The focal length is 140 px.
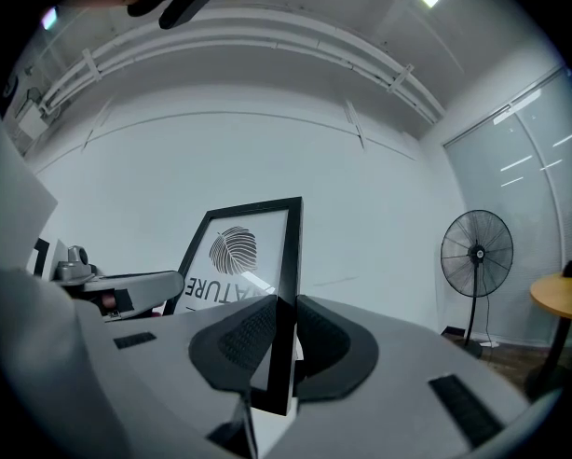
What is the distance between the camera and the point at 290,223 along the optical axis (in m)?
0.14

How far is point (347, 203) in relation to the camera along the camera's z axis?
0.82 metres

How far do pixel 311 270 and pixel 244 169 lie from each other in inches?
25.29

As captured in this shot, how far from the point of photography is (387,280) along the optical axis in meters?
0.80

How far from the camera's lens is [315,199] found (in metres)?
0.78

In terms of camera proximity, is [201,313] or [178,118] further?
[178,118]

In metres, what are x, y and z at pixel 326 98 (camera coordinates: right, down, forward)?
(0.404, -1.298, 1.059)

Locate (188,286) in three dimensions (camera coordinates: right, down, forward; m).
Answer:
(-0.111, 0.066, 0.136)

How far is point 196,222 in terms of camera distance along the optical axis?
61.4 centimetres

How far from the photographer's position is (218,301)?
4.78 inches

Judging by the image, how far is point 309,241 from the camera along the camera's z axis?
2.383ft

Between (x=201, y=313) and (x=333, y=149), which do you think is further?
(x=333, y=149)

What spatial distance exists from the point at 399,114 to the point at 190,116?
108.92 inches

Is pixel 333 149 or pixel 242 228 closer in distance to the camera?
pixel 242 228

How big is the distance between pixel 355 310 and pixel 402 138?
2.21 meters

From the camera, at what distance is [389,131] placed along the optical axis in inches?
48.15

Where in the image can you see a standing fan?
(476, 254)

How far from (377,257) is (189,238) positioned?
1085 mm
